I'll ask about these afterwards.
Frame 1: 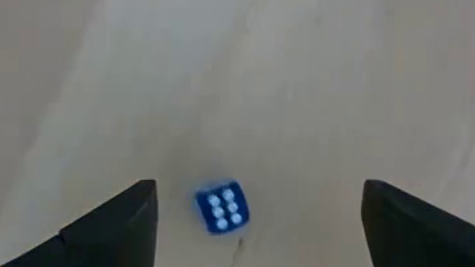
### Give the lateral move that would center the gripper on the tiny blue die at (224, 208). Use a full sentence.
The arm's lateral step to align the jaws with the tiny blue die at (224, 208) is 7 mm to the left.

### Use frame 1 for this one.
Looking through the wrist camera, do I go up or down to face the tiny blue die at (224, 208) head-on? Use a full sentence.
The gripper, to aim squarely at the tiny blue die at (224, 208), must move in the image down.

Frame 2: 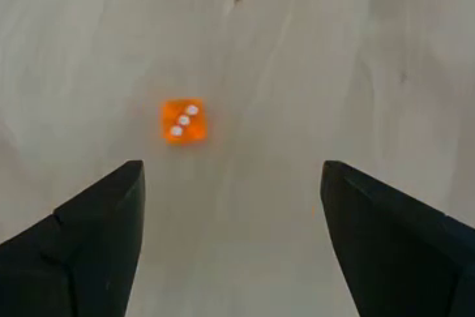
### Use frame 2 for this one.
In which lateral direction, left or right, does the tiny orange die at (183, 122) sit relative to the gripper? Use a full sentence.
To line up with the tiny orange die at (183, 122), the gripper must shift left.

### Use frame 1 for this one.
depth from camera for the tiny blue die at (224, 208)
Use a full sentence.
The picture puts the tiny blue die at (224, 208) at a depth of 147 mm.

